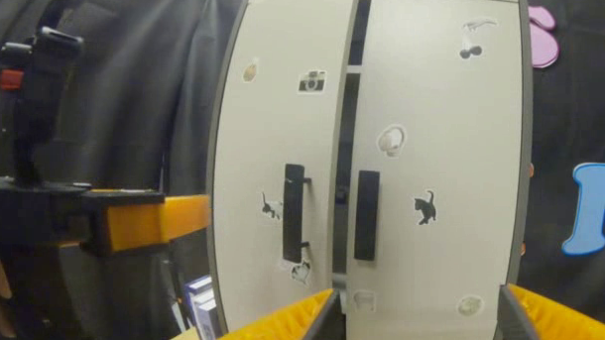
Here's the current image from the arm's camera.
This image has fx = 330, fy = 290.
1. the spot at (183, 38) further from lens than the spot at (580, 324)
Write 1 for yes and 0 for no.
1
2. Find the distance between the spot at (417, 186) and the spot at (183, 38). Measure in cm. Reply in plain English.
Roughly 88.2 cm in a straight line.
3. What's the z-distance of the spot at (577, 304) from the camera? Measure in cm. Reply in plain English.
I'd say 63.0 cm.
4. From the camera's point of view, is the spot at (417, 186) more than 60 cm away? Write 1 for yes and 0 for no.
0
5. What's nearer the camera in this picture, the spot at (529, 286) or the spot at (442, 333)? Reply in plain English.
The spot at (442, 333) is nearer the lens.
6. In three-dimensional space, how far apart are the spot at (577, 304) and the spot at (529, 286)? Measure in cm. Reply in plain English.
I get 21.7 cm.
